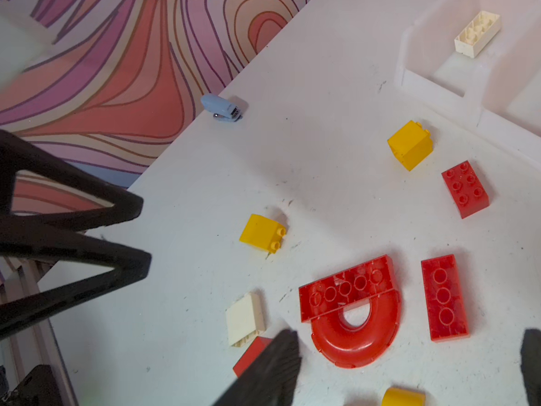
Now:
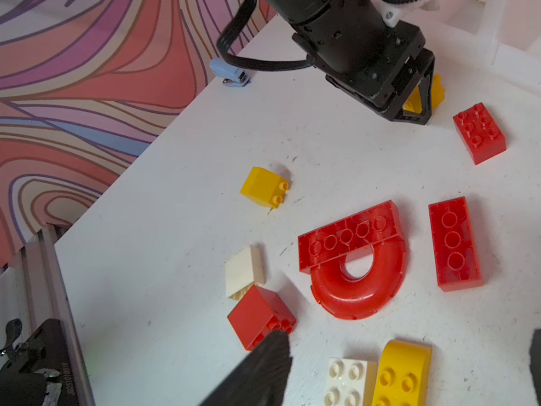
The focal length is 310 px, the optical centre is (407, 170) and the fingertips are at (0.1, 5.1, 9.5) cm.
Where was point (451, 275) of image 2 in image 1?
[442, 329]
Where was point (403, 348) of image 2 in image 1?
[399, 396]
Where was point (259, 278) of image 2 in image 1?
[260, 326]
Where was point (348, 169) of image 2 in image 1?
[343, 216]
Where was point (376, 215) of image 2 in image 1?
[373, 268]
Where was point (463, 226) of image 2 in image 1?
[452, 282]
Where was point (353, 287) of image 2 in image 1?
[352, 336]
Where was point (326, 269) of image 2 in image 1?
[326, 320]
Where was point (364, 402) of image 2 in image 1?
out of view
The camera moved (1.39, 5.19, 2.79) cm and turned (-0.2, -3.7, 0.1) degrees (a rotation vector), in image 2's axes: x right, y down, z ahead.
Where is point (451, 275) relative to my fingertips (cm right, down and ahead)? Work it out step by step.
In image 1: (442, 329)
Lens distortion: small, but non-square pixels can throw off triangulation
Depth by eye ≈ 23.6 cm
Right of the camera ≈ 3.4 cm
Down from the camera ≈ 7.5 cm
Offset = (right, down, depth) − fingertips = (3.4, 7.5, 23.6) − (0.1, 5.1, 9.5) = (3.3, 2.4, 14.1) cm
If I closed now, would that point be between the fingertips? no
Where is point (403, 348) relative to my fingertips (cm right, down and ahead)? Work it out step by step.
In image 1: (399, 396)
Lens distortion: small, but non-square pixels can throw off triangulation
Depth by eye ≈ 22.8 cm
Right of the camera ≈ -0.3 cm
Down from the camera ≈ 12.2 cm
Offset = (right, down, depth) − fingertips = (-0.3, 12.2, 22.8) − (0.1, 5.1, 9.5) = (-0.4, 7.1, 13.3) cm
If I closed now, would that point be between the fingertips? no
